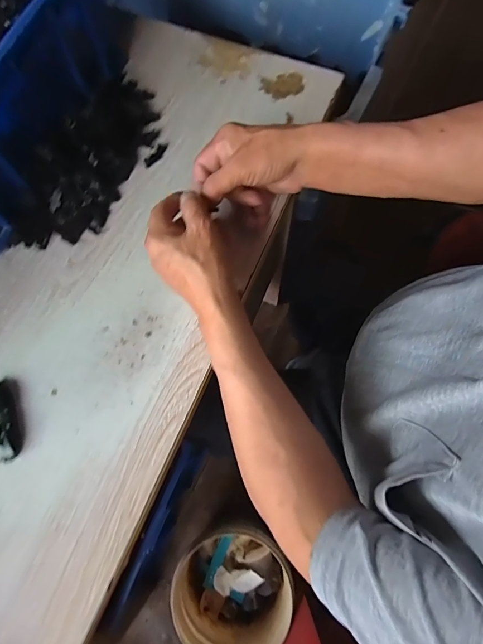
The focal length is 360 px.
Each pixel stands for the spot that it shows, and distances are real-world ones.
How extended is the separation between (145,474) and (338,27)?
891 mm

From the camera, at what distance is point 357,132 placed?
0.34m

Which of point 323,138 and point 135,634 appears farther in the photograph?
point 135,634

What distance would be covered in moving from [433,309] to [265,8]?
2.515 feet

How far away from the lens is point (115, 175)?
435 mm

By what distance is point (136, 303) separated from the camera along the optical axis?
39.9 cm

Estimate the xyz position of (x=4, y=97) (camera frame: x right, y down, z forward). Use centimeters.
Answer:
(-23.8, -22.4, 36.9)

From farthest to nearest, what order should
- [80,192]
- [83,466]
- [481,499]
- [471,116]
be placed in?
[80,192], [83,466], [471,116], [481,499]

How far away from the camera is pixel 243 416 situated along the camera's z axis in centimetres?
30.4

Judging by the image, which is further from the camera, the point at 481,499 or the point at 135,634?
the point at 135,634

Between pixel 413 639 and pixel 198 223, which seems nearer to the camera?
pixel 413 639

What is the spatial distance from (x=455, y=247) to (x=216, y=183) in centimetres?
55.5

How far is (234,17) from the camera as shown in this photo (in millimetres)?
801

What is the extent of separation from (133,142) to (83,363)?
28.3 centimetres

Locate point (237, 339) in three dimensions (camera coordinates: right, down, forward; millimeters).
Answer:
(-3, 16, 311)

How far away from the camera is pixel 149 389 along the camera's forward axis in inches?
14.51

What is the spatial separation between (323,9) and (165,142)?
0.53m

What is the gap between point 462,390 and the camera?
0.839 feet

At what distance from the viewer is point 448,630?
0.19 metres

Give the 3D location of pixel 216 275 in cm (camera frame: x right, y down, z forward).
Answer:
(-2.2, -4.0, 31.3)

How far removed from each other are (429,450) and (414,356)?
9.5 cm

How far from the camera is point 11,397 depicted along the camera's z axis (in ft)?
1.20

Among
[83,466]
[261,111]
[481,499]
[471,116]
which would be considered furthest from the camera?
[261,111]
